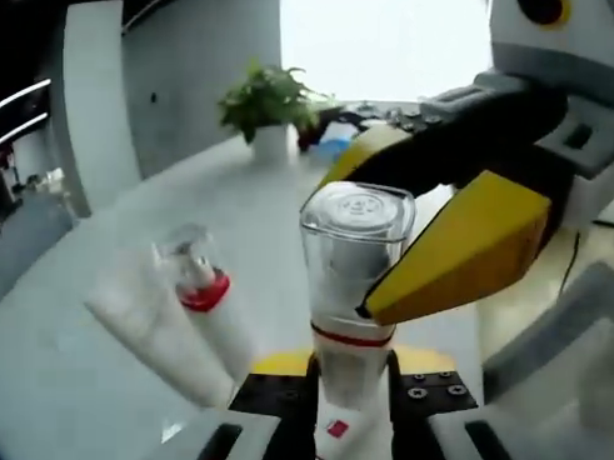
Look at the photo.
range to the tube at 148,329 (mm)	126
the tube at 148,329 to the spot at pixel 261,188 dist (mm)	595
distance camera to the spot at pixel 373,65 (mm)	1767
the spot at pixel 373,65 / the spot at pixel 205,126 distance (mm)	1724
